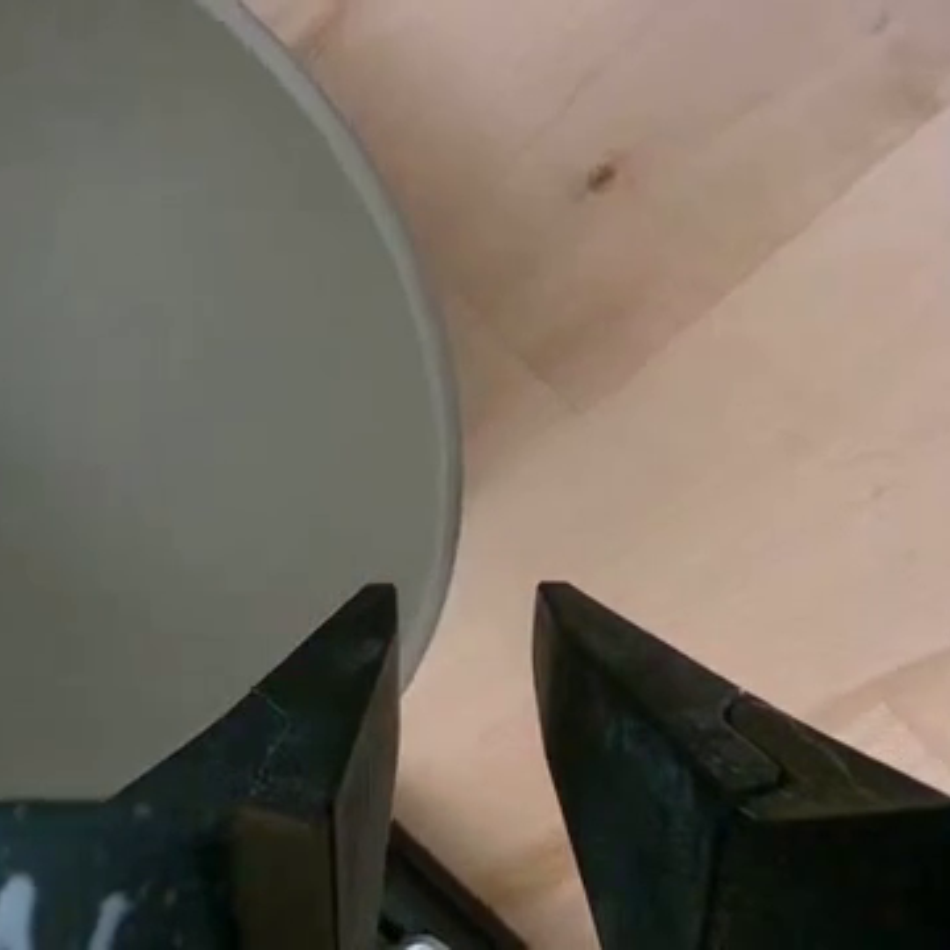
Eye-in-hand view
(1) How much approach distance remains between the fingertips and the olive-grey bowl near (1, 370), in centimeters?
Solution: 9.0 centimetres.
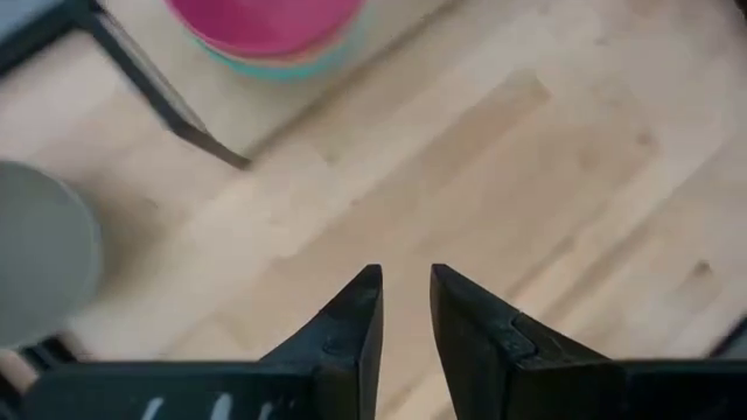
(2) How much approach distance remains between the fingertips and the grey-green bowl near (42, 268), in centimeters?
Solution: 20.3 centimetres.
